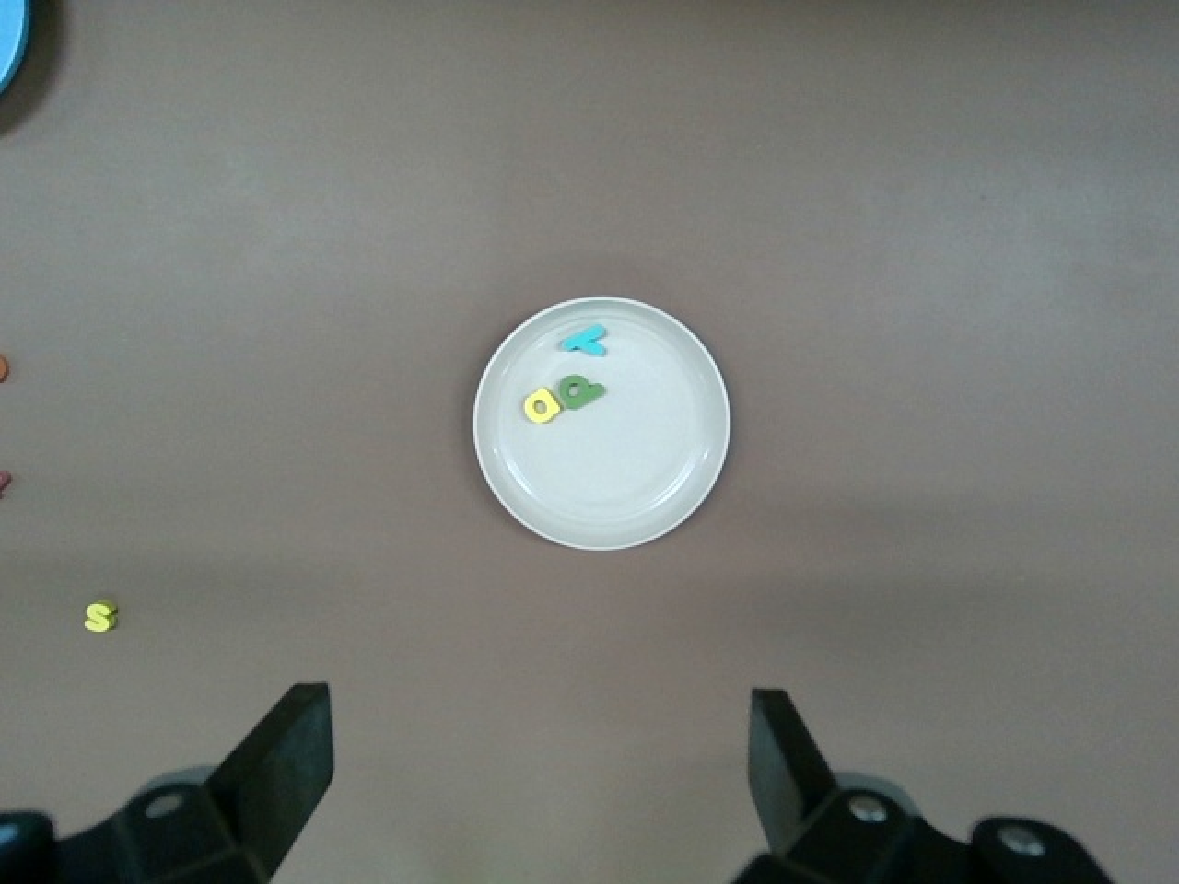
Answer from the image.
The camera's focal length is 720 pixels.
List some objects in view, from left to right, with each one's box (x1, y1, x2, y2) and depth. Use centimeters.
yellow letter: [85, 600, 118, 634]; 58.6 cm
white plate: [473, 297, 730, 551]; 58.0 cm
yellow letter: [523, 387, 562, 424]; 56.9 cm
blue letter: [560, 324, 606, 355]; 55.9 cm

